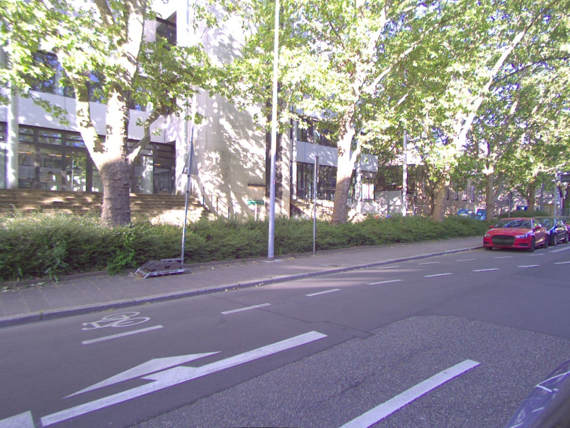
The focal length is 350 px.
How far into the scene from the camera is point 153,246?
828cm

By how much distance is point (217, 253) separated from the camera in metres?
9.67

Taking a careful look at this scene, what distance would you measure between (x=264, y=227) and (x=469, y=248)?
31.2 ft

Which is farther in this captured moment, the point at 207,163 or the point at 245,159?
the point at 245,159

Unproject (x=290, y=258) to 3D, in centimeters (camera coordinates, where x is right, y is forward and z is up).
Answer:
(17, 1069, -130)

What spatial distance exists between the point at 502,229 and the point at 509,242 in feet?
1.89

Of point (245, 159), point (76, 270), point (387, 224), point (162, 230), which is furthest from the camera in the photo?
point (245, 159)

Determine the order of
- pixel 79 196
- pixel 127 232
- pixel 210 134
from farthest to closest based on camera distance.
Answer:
pixel 210 134 → pixel 79 196 → pixel 127 232

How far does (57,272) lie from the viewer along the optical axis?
6874mm

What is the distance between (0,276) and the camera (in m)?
6.27

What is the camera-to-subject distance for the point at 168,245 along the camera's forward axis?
344 inches

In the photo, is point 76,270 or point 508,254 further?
point 508,254

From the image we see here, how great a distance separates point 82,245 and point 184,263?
2.24 metres

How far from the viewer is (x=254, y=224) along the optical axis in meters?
12.4

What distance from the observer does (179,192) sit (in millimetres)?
20169

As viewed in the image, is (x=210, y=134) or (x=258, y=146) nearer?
(x=210, y=134)

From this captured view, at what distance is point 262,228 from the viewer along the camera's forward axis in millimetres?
11665

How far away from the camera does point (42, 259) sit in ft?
22.0

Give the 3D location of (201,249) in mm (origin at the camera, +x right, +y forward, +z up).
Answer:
(-2233, 9269, -899)

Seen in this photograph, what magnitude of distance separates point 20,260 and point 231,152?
13654mm

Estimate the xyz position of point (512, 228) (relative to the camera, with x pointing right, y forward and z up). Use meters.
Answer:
(9.62, 15.61, -0.57)

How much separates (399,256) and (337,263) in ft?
9.48

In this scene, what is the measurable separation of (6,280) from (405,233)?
15114 mm
